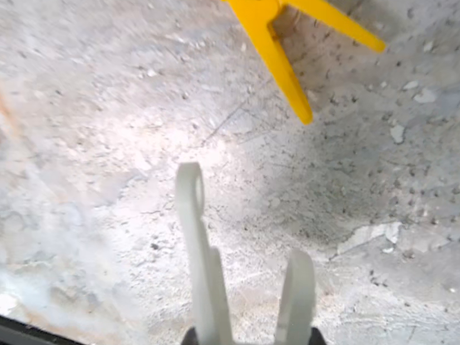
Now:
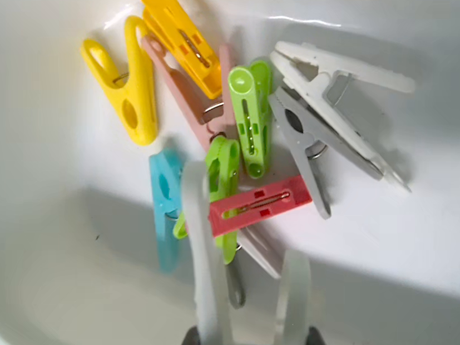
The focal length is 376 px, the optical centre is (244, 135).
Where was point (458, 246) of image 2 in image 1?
out of view
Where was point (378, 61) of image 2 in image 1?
out of view
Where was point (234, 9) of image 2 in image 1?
out of view
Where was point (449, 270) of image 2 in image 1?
out of view
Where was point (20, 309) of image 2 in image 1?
out of view
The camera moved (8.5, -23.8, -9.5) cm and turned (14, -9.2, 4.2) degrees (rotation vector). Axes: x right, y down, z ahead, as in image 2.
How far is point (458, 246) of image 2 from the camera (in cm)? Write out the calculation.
In image 1: out of view, so can't triangulate
Depth by eye ≈ 15.4 cm
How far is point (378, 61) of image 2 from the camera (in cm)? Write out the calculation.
In image 1: out of view, so can't triangulate
Depth by eye ≈ 15.8 cm
